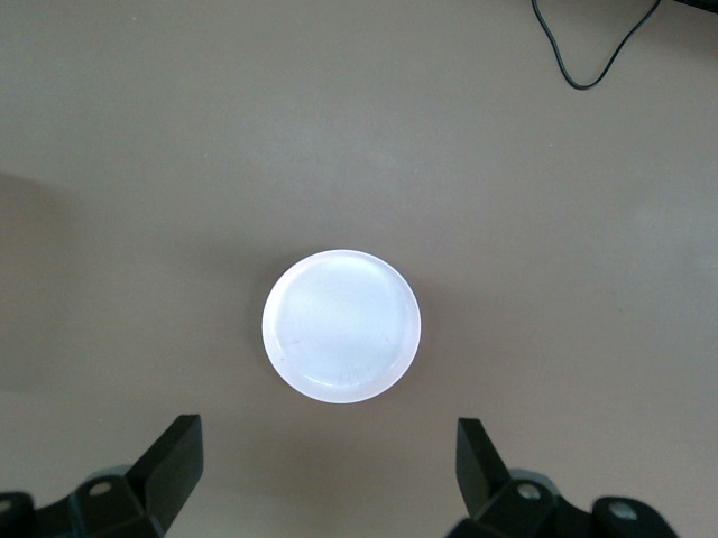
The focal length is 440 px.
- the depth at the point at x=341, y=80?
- 487 mm.
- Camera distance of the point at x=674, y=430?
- 554 mm.
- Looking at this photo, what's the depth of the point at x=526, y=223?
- 515 mm.
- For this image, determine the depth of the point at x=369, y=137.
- 497 mm.
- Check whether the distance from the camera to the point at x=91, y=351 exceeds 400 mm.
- Yep.
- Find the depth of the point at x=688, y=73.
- 497 mm.
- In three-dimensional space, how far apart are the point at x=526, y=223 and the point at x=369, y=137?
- 211 mm.
